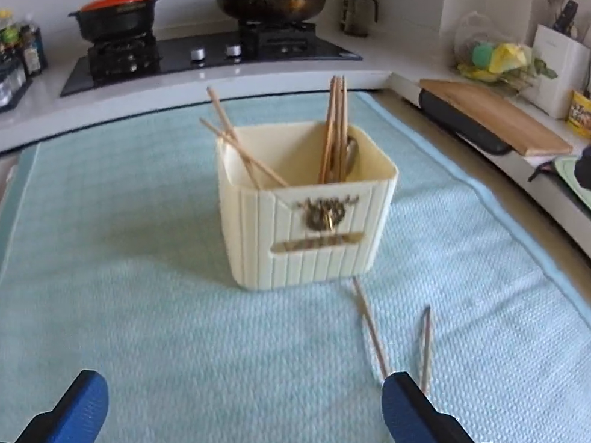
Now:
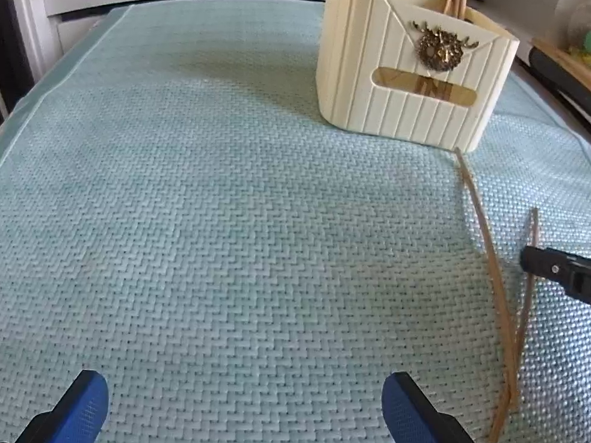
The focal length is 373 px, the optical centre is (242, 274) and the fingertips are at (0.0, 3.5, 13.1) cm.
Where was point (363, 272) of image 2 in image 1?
[290, 430]
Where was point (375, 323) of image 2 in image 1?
out of view
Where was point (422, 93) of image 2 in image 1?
[316, 248]
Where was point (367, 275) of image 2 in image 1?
[294, 431]
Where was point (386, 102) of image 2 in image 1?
[286, 264]
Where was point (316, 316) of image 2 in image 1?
out of view
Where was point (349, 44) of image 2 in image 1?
[246, 230]
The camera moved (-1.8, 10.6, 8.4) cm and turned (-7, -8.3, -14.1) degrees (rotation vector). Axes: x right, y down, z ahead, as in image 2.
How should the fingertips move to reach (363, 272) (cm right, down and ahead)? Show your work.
Same point in image 1: (290, 430)
Lens distortion: too large to triangulate
Estimated depth ≈ 21.0 cm
Right of the camera ≈ 7.1 cm
Down from the camera ≈ -0.1 cm
From the fingertips = (right, down, depth) − fingertips = (7.1, -0.1, 21.0) − (0.0, 3.5, 13.1) = (7.1, -3.6, 7.9) cm
Between the fingers? no
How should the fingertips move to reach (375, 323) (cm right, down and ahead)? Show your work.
Same point in image 1: out of view, so can't triangulate
Estimated depth ≈ 19.1 cm
Right of the camera ≈ 7.2 cm
Down from the camera ≈ 2.7 cm
From the fingertips = (right, down, depth) − fingertips = (7.2, 2.7, 19.1) − (0.0, 3.5, 13.1) = (7.2, -0.8, 6.0) cm
Between the fingers? no
